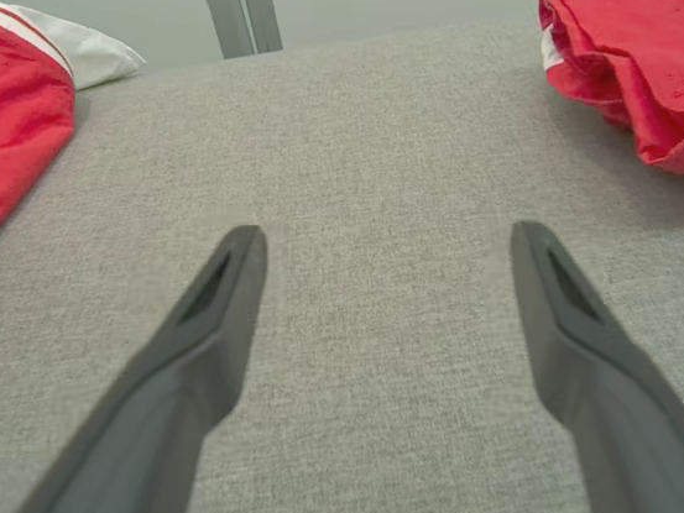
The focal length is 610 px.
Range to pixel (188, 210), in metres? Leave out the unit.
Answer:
0.279
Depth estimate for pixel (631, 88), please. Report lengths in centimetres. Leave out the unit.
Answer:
22.2
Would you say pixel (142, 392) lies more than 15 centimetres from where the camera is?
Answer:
No
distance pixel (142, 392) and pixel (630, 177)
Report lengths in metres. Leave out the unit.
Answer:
0.239
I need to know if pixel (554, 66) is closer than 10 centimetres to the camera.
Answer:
No
